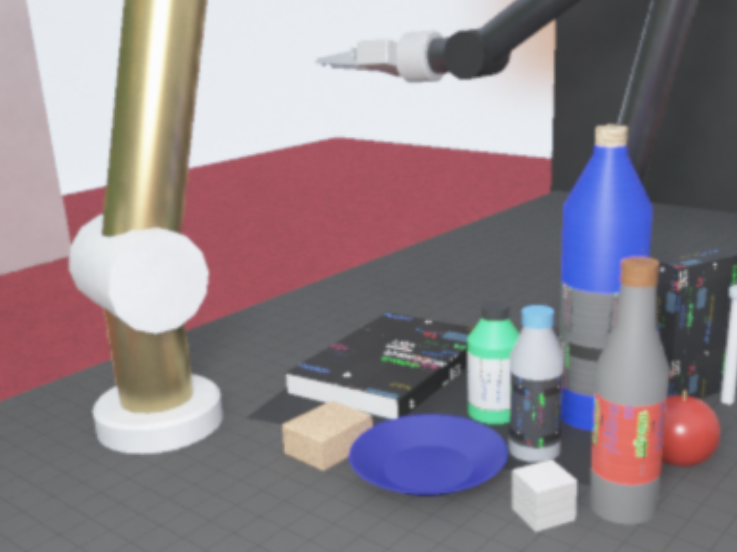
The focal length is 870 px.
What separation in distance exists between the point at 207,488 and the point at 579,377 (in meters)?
0.395

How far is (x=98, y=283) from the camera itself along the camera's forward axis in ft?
2.829

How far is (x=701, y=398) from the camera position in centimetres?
96.2

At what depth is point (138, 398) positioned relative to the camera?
3.005 feet

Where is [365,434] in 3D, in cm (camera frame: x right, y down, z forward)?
(-0.3, 16.2, 87.8)

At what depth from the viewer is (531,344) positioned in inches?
32.34

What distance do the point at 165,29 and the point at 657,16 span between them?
0.579 metres

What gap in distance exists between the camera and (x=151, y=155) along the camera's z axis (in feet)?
2.809

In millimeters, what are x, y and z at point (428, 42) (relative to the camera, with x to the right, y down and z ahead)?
(88, -338, 1281)

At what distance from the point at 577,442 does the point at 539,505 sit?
16.9 cm

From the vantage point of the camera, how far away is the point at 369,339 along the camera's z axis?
1111mm

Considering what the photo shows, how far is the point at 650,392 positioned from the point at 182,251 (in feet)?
1.537

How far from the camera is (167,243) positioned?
0.865 meters

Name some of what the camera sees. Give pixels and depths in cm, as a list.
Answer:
- block [545, 495]: 73.0 cm
- box [325, 434]: 85.8 cm
- plate [428, 455]: 86.5 cm
- bottle [491, 363]: 91.1 cm

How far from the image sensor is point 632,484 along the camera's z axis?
2.388ft
